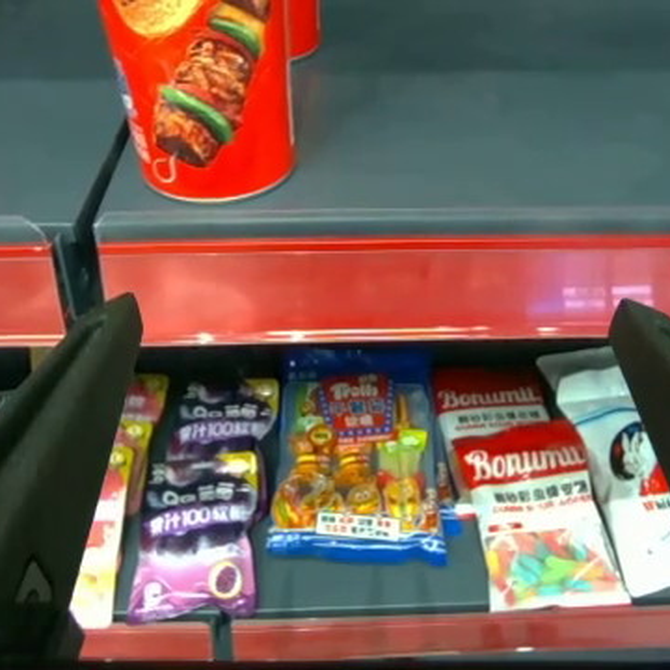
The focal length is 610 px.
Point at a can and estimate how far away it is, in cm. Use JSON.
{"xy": [200, 54], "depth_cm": 20.4}
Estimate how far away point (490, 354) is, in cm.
72.6
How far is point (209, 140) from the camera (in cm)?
22.4
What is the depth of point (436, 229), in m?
0.23
